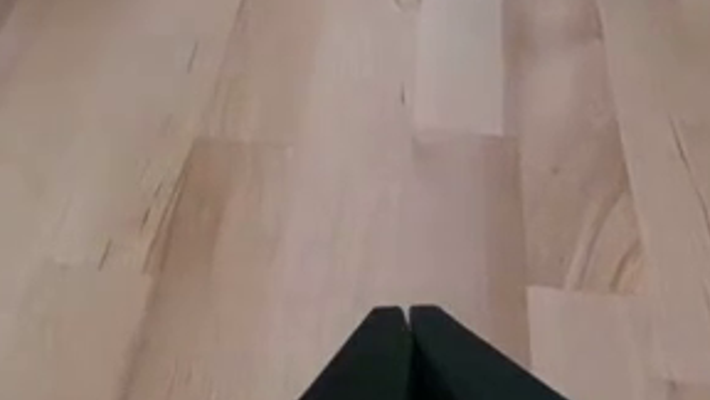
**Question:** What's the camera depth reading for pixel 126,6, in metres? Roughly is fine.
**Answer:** 0.41 m

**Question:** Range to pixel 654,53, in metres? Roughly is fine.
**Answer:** 0.41 m

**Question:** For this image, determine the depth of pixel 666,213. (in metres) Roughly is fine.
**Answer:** 0.34 m

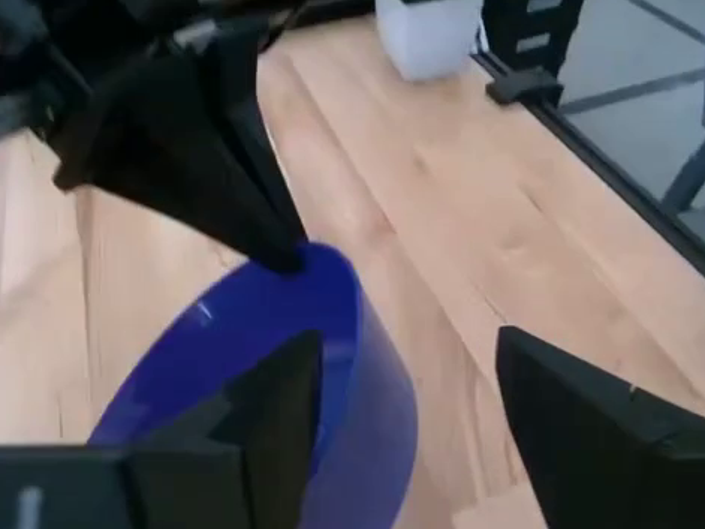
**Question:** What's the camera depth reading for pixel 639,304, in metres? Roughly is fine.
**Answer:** 0.27 m

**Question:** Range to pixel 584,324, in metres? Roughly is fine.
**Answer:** 0.26 m

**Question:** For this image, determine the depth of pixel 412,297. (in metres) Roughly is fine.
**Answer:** 0.28 m

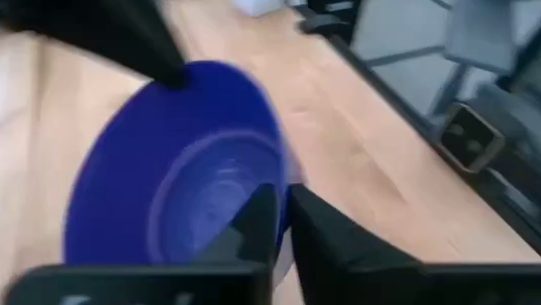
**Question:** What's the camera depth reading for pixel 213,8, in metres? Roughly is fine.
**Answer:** 0.48 m

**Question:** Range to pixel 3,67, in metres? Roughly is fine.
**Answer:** 0.36 m

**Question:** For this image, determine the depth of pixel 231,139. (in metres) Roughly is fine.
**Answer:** 0.16 m

